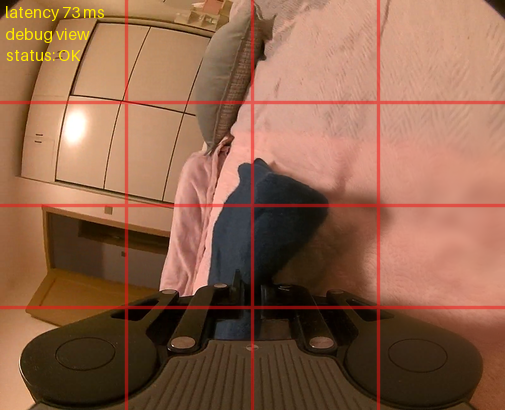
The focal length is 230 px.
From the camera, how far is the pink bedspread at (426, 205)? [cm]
9.1

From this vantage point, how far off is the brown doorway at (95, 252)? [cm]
260.3

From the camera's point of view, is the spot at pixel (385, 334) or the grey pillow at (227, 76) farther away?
grey pillow at (227, 76)

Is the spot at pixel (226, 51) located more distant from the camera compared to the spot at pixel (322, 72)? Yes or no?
Yes

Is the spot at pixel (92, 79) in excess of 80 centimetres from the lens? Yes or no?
Yes

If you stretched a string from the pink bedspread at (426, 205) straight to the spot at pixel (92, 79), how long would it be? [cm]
249.0

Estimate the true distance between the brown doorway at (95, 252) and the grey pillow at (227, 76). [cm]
305.3

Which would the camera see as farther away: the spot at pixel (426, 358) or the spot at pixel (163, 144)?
spot at pixel (163, 144)

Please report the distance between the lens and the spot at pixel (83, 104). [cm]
156.8

